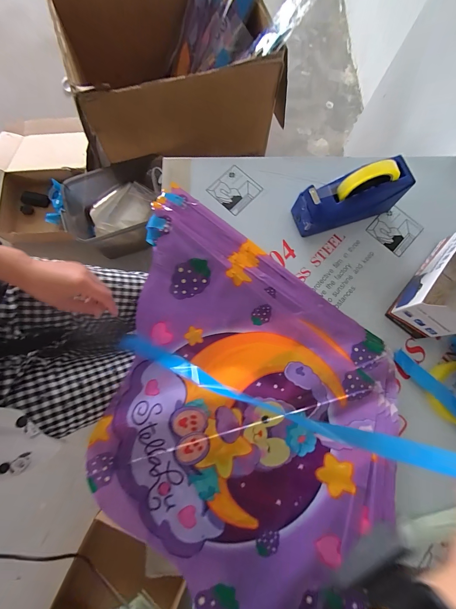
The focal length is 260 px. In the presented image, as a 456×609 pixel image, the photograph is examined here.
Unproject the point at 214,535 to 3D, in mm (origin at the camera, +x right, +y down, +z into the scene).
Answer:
(-23, 384, 435)

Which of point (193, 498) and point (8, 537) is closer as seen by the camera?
point (193, 498)

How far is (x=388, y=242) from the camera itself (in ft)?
1.834

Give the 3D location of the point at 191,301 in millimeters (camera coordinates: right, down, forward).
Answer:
(-73, -7, 523)

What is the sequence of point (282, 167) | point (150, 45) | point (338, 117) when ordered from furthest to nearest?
point (338, 117)
point (150, 45)
point (282, 167)

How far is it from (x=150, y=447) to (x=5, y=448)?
20.8cm

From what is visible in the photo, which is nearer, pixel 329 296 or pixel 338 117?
pixel 329 296

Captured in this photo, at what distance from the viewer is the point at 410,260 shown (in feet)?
1.809

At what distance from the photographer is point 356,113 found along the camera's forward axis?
116.4cm

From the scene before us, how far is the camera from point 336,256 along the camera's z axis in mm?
550

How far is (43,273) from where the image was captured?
1.261ft

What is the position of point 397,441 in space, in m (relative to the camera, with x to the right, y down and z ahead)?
(0.202, 0.164, 0.312)

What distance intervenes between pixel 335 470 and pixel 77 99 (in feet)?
3.580

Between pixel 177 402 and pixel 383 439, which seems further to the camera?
pixel 177 402

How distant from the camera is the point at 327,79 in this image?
4.076ft

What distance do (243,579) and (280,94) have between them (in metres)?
1.258

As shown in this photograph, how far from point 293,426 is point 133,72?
1.233 metres

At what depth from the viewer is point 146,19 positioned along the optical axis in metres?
0.908

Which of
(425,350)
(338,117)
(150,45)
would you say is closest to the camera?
(425,350)

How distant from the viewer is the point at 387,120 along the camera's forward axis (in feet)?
3.779

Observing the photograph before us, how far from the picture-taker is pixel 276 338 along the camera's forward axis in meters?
0.501

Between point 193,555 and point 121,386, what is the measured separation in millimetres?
299

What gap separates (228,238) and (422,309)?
1.214 feet
